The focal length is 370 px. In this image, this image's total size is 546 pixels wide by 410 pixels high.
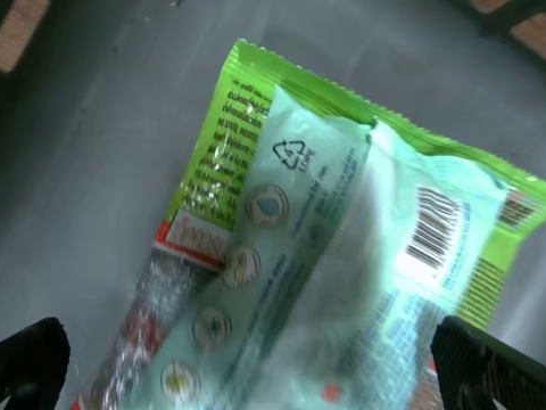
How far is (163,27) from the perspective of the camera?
132mm

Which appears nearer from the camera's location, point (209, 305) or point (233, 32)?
point (209, 305)

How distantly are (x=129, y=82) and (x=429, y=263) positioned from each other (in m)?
0.12

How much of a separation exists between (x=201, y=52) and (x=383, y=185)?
0.267 feet

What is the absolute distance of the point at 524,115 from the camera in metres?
0.16

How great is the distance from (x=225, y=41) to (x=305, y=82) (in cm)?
3.9

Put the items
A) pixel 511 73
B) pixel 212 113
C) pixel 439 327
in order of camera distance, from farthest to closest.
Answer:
pixel 511 73 → pixel 212 113 → pixel 439 327

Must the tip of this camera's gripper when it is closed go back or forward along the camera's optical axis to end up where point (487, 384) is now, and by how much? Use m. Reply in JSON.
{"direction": "back", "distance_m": 0.018}

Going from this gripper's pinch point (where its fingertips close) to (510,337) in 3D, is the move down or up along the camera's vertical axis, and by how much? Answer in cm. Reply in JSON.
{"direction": "down", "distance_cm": 2.2}

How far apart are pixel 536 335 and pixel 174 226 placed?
0.514 feet

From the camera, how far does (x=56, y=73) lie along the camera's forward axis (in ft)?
0.41

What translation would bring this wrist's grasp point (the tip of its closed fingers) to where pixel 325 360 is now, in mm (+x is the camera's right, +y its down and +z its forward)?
(22, 11, 13)

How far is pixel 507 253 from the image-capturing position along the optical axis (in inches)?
5.99

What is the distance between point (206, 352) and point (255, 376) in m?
0.02

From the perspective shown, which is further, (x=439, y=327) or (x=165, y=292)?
(x=165, y=292)

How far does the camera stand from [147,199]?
0.14 metres

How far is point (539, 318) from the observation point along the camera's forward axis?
161 millimetres

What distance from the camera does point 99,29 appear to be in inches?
5.04

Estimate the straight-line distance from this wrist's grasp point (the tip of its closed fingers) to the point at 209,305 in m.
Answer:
0.02

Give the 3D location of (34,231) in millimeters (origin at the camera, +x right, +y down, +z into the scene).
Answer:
(-87, 10, 130)

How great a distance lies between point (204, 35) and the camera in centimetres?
13.5

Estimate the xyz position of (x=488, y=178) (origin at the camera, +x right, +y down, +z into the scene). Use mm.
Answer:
(70, -9, 123)

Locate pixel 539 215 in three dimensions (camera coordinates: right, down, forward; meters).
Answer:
(0.104, 0.004, 0.150)

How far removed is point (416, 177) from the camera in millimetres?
118

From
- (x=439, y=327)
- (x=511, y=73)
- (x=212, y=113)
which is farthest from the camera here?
(x=511, y=73)

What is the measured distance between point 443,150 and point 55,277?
0.470 feet
